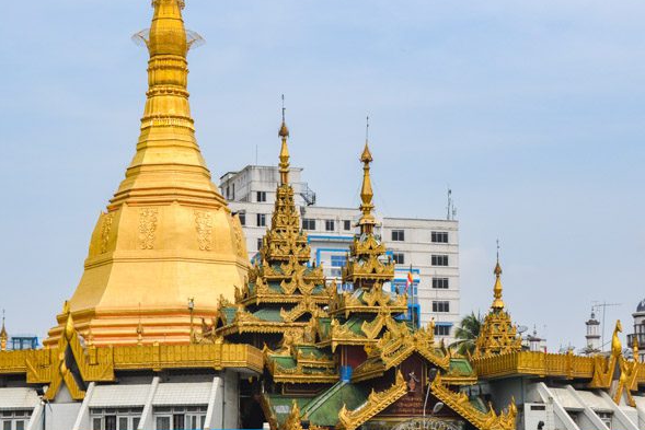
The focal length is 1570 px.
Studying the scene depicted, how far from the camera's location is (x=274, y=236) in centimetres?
6800

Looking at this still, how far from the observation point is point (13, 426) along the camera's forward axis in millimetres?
58575

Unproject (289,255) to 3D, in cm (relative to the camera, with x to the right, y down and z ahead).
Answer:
(-142, 175, 6785)

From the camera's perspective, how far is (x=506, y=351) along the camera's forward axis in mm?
66979

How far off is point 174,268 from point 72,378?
12177 millimetres

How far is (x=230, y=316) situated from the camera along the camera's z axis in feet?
216

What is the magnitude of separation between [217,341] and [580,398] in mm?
14568

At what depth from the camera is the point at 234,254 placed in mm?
71322

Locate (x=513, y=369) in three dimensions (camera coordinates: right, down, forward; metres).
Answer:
(7.32, 5.94, 60.06)

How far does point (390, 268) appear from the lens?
6318 centimetres

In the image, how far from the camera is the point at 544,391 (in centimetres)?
6032

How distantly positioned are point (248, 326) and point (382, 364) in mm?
8712

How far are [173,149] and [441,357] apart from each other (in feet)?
67.4

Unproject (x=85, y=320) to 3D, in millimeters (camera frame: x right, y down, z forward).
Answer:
(-10279, 4574, 68675)

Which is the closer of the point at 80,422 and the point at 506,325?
the point at 80,422

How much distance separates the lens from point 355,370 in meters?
59.5

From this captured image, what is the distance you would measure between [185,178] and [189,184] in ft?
1.10

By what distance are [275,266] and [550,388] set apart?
1348cm

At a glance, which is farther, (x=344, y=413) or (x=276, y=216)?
(x=276, y=216)

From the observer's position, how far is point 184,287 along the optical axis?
68391 millimetres
